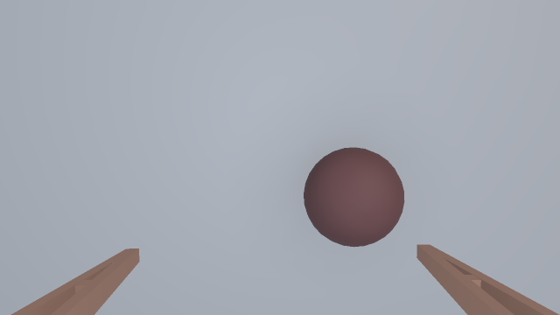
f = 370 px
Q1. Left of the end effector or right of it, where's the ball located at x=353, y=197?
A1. right

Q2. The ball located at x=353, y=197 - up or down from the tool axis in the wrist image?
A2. up

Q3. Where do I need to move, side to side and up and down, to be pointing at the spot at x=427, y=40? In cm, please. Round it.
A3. right by 7 cm / up by 8 cm

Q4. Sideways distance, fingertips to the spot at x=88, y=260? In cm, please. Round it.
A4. left by 9 cm

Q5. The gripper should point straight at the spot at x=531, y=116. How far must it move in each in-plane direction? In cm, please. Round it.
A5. right by 13 cm / up by 5 cm

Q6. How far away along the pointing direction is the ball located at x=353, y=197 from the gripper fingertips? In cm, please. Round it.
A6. 1 cm

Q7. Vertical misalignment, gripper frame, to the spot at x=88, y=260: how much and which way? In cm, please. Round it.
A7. down by 2 cm

